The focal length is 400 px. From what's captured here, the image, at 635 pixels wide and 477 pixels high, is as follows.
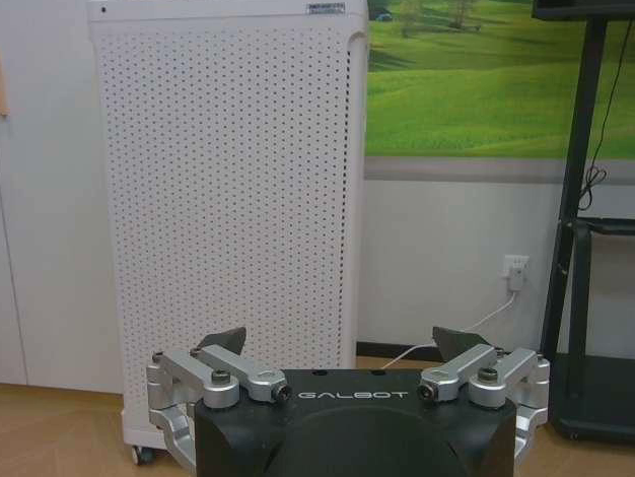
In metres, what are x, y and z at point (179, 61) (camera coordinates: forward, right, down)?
(0.739, -0.256, -0.328)

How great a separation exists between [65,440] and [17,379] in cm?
26.8

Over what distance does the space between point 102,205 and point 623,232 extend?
1379 millimetres

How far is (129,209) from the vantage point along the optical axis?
32.08 inches

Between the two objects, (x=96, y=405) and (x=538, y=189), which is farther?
(x=538, y=189)

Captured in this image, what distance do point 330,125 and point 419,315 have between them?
3.134 ft

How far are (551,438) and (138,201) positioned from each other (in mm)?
1225

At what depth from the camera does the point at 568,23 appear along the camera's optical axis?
48.09 inches

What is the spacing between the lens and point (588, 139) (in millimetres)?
1176

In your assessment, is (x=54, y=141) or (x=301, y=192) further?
(x=54, y=141)

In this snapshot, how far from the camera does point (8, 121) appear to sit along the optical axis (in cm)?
98.8

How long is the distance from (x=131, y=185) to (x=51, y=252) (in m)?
0.439

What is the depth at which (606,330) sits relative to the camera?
139.4 centimetres

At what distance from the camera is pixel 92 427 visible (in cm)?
109.5

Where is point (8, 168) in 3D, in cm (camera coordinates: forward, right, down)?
(101.5, -78.8, -17.8)

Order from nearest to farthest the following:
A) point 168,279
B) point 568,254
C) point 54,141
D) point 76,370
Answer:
point 168,279, point 54,141, point 76,370, point 568,254

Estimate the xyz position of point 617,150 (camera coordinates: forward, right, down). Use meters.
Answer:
(1.275, 0.971, -0.284)

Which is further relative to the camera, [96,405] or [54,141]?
[96,405]

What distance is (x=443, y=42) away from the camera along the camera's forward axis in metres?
1.275

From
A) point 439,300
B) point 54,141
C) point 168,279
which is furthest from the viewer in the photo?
point 439,300

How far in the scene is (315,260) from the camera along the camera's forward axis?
2.567 ft

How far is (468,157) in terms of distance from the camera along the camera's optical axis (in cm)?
133.6

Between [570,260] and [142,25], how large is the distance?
4.314 feet
